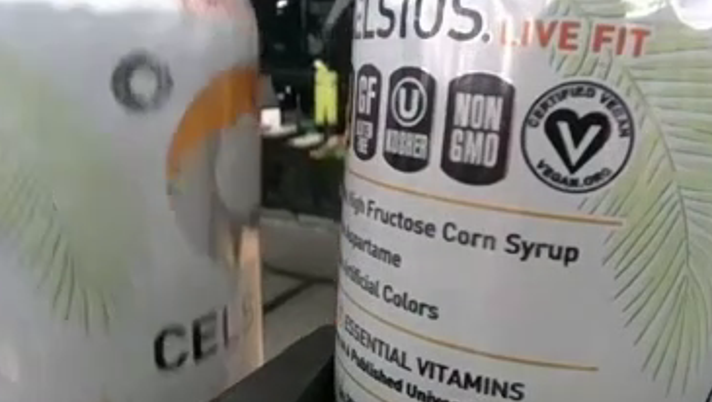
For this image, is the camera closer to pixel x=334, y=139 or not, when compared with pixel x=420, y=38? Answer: Nope.
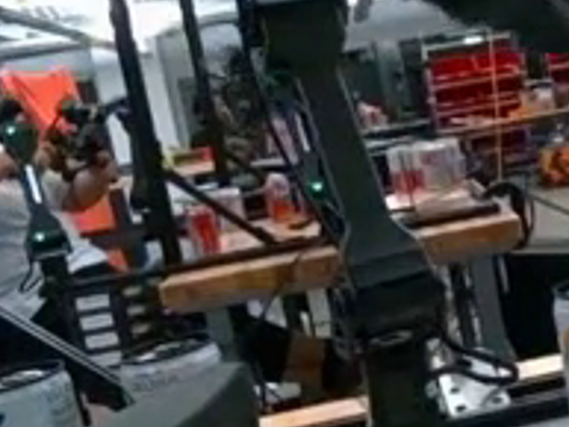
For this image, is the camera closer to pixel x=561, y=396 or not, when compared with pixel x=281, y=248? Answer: Yep.
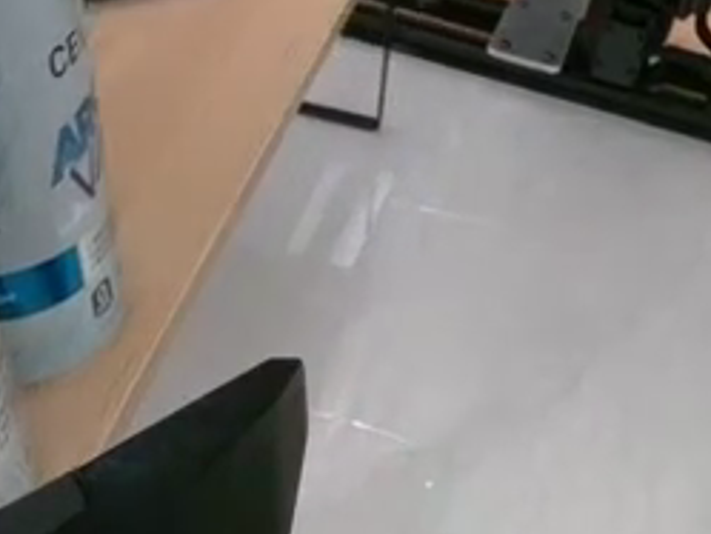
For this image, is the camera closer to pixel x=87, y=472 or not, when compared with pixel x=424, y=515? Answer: Yep.
